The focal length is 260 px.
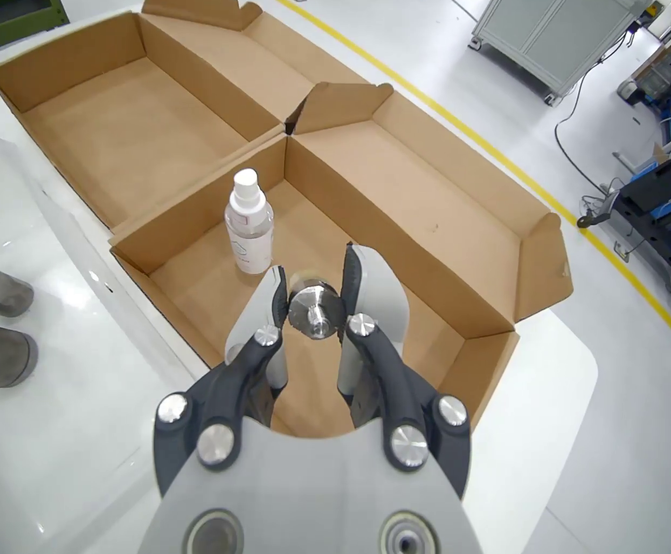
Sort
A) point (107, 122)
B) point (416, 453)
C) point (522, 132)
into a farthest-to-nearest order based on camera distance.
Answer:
point (522, 132), point (107, 122), point (416, 453)

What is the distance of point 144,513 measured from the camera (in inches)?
7.79

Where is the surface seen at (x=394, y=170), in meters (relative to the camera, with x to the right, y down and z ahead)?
(0.076, -0.142, 0.339)

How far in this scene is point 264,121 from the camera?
30.0 cm

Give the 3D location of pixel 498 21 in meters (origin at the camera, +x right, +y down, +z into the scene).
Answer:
(1.229, -1.907, 1.742)

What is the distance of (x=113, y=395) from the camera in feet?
0.72

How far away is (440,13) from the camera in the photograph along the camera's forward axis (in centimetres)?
214.5

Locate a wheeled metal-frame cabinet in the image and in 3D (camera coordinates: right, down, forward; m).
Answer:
[548, 41], at (1.528, -1.670, 1.646)

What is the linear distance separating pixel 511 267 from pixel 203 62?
0.47m

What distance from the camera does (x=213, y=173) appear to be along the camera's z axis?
0.24 meters

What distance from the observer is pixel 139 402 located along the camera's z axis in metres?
0.22

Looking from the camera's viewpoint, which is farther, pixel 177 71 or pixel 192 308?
pixel 177 71

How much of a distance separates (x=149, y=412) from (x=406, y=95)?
1.86 m

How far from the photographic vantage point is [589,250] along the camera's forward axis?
4.492 feet

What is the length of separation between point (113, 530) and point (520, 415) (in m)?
0.41

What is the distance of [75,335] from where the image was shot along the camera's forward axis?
0.746ft

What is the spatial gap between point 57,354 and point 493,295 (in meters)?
0.43

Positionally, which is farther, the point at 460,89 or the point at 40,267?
the point at 460,89
